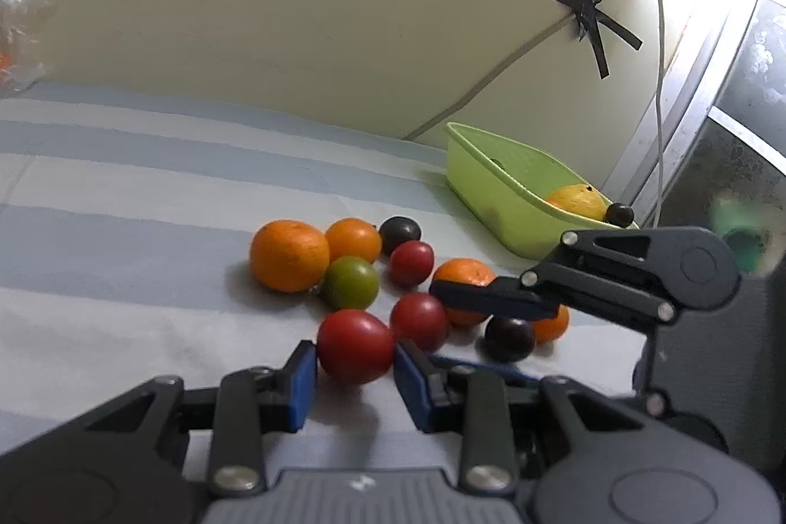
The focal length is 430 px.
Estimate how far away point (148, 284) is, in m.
0.175
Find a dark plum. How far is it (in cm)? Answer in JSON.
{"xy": [621, 215], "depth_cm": 31.5}
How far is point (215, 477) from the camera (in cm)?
5.8
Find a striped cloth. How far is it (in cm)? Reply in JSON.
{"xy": [94, 213], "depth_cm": 19.6}
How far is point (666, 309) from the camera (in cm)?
13.8
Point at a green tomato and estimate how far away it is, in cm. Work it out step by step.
Position in the image: (350, 282)
Edge pixels: (321, 283), (379, 282)
Apparent size = √((379 - 321)² + (283 - 282)²) = 58 px
Actual size ≈ 2.7 cm
Depth = focal length × actual size / apparent size = 430 × 2.7 / 58 = 20.0 cm
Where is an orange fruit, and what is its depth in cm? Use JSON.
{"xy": [578, 200], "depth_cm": 33.3}
